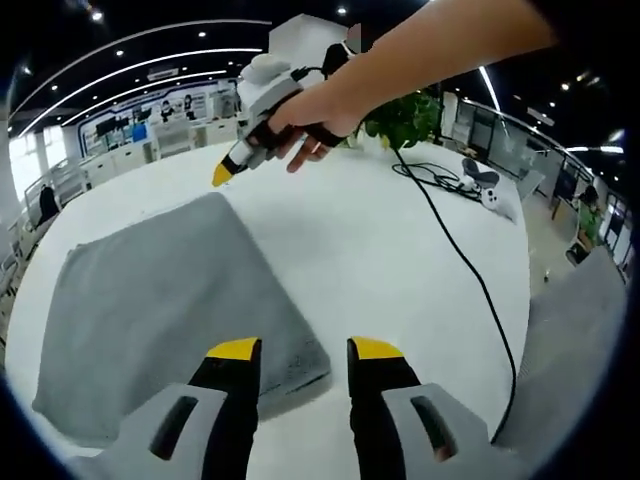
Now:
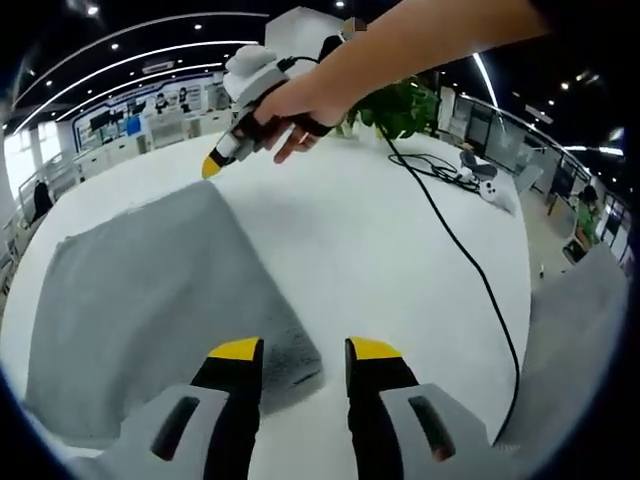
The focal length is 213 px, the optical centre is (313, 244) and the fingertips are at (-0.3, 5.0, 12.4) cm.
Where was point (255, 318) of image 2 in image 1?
[268, 326]
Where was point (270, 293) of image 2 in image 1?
[282, 302]
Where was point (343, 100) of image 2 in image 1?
[355, 110]
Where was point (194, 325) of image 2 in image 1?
[208, 332]
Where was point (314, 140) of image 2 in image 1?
[326, 150]
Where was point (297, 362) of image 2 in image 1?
[306, 365]
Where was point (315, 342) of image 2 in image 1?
[325, 347]
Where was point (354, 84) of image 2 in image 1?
[367, 95]
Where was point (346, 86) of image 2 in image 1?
[359, 97]
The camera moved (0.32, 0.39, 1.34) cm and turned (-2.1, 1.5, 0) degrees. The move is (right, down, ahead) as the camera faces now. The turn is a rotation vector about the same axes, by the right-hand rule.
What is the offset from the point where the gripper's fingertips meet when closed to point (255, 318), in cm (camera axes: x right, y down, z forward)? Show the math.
Same point in image 1: (268, 326)
Lens distortion: small
Without the rotation = (268, 326) rotated by (2.1, -1.5, 0) degrees = (263, 318)
Shift in x = 263 - 255 = 8 px, too small to triangulate
Depth ≈ 16.2 cm
Right of the camera ≈ -4.7 cm
Down from the camera ≈ 6.1 cm
Offset = (right, down, depth) - fingertips = (-4.7, 6.1, 16.2) - (-0.3, 5.0, 12.4) = (-4.4, 1.1, 3.8) cm
If I closed now, would that point be between the fingertips? no
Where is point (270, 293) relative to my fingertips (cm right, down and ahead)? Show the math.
Same point in image 1: (282, 302)
Lens distortion: small
Without the rotation = (282, 302) rotated by (2.1, -1.5, 0) degrees = (277, 294)
Shift in x = 277 - 270 = 7 px, too small to triangulate
Depth ≈ 18.4 cm
Right of the camera ≈ -3.8 cm
Down from the camera ≈ 4.4 cm
Offset = (right, down, depth) - fingertips = (-3.8, 4.4, 18.4) - (-0.3, 5.0, 12.4) = (-3.5, -0.6, 6.0) cm
If I closed now, would that point be between the fingertips? no
